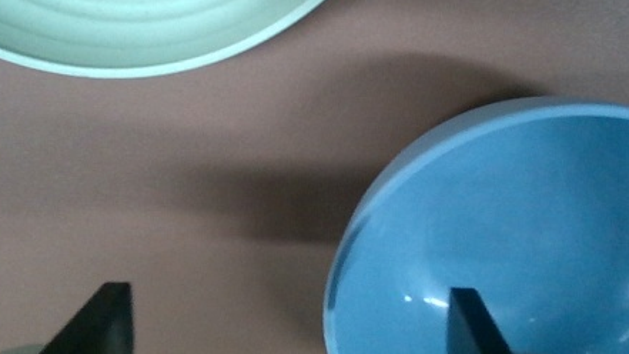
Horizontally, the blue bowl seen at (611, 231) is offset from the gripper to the right.
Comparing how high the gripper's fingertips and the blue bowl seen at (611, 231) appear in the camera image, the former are lower.
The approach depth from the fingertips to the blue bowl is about 1.4 inches.
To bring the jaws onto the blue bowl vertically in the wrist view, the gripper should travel 0.6 inches up.
